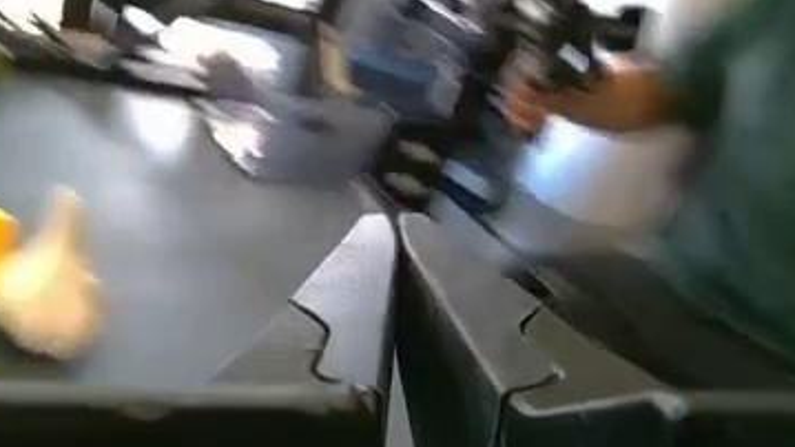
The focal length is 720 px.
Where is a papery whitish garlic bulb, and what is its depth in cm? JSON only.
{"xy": [40, 290], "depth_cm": 34.1}
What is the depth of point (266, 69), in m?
0.839
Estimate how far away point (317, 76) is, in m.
0.796
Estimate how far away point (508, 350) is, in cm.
6.4
